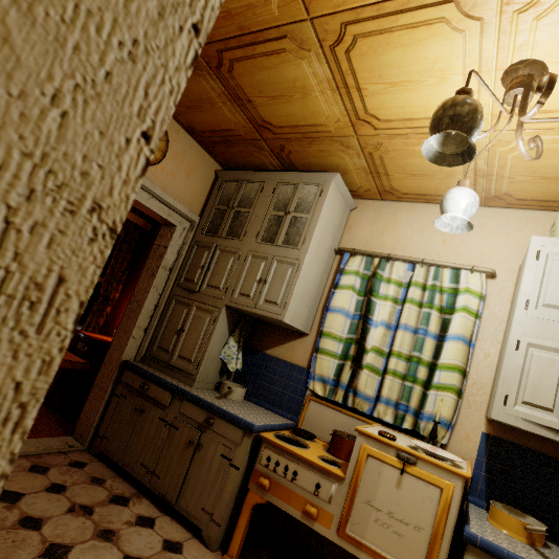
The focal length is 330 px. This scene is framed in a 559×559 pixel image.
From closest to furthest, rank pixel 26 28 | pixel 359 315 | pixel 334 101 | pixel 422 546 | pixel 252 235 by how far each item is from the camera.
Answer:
1. pixel 26 28
2. pixel 422 546
3. pixel 334 101
4. pixel 359 315
5. pixel 252 235

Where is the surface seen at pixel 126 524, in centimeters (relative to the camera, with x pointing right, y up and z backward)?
(-96, -155, -208)

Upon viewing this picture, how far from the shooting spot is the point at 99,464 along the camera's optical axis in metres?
2.73

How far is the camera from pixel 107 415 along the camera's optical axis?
2911 mm

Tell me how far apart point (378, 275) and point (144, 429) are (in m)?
2.25

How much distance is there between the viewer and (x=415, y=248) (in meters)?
2.78

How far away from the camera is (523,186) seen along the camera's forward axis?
226 cm

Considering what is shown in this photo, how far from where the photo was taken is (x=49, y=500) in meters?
2.10

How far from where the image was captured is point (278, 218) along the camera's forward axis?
296 cm

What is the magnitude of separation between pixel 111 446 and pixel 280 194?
101 inches

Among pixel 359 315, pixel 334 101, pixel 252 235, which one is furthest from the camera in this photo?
pixel 252 235

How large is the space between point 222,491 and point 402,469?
3.93ft

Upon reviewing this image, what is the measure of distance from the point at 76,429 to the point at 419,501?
9.34 feet

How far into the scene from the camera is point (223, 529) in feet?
6.94

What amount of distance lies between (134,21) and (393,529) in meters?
2.18

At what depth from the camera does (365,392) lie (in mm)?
2487

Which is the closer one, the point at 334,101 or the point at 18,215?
the point at 18,215

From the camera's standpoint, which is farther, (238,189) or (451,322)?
(238,189)

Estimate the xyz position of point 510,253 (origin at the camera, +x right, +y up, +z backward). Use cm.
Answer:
(172, 19, -241)

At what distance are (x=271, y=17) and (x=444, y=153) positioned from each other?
3.87 ft

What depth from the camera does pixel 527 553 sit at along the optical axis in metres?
1.46

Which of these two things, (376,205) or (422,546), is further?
(376,205)

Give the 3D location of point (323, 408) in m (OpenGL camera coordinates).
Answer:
(0.36, -1.05, -2.63)
